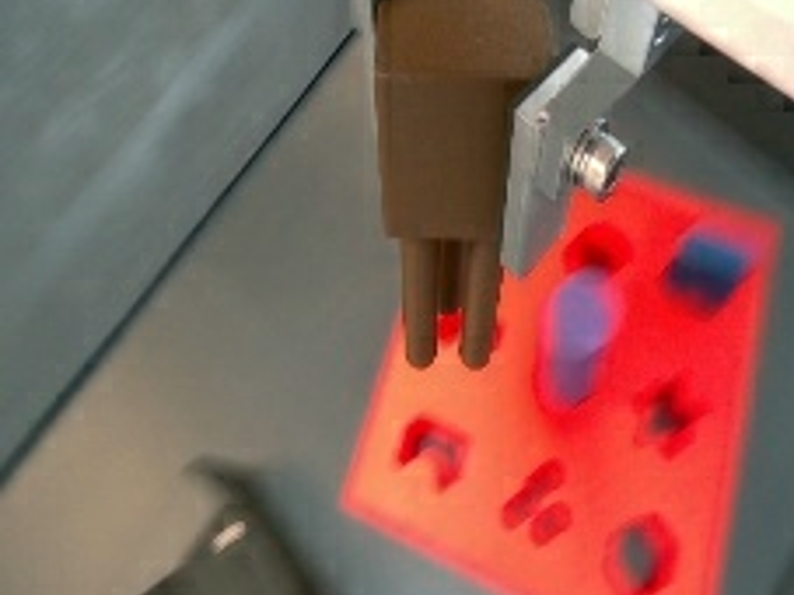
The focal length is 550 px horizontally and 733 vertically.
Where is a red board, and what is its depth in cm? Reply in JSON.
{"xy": [610, 519], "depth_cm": 34.1}
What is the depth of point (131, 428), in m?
0.470
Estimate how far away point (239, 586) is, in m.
0.412
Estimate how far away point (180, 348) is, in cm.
48.2
